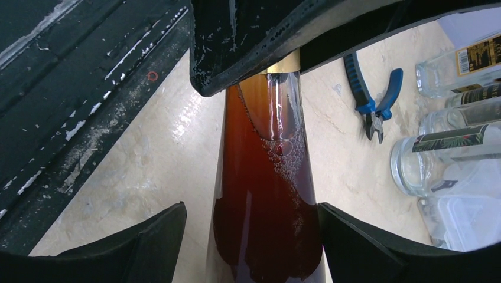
1. With only leftward moves allowed in the camera's view, which of the dark-capped bottle at [265, 242] or the pliers at [378, 114] should be moved to close the gap between them?
the pliers
2. From the camera's view, to catch the dark-capped bottle at [265, 242] before it topples sideways into the pliers at [378, 114], put the support on its left or right side?
right
